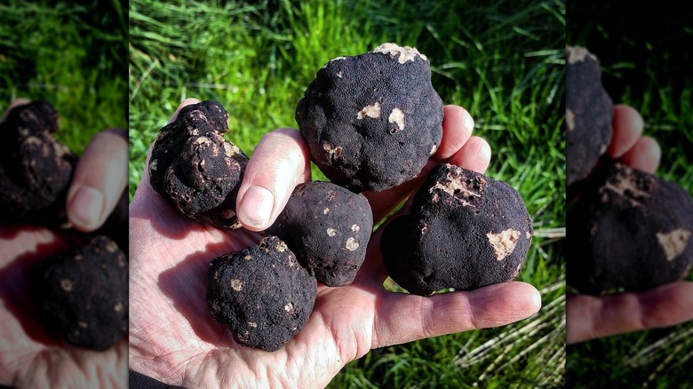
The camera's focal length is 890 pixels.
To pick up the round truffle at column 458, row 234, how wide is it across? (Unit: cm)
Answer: 5.6
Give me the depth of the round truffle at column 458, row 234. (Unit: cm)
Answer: 33.0
